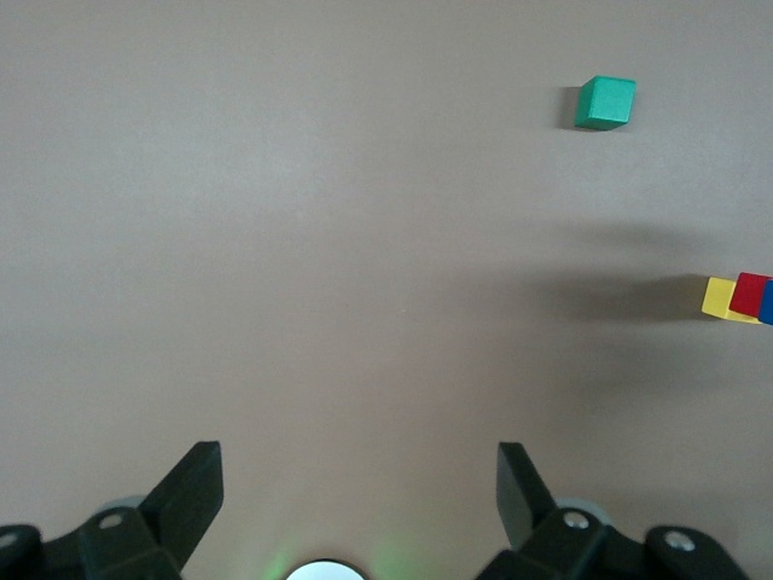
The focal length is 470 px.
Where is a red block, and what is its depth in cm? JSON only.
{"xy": [750, 286], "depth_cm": 56.1}
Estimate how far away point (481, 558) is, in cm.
71.8
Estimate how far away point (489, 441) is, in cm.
68.5
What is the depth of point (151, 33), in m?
0.600
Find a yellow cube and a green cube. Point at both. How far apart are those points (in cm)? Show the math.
Yellow cube: pixel (720, 289), depth ≈ 61.8 cm
Green cube: pixel (605, 103), depth ≈ 55.4 cm
Offset in the image plane ≈ 28.7 cm
Depth offset = 61.8 - 55.4 = 6.4 cm
Total distance = sqrt(offset in the image plane^2 + depth offset^2) = sqrt(28.7^2 + 6.4^2) = 29.4 cm
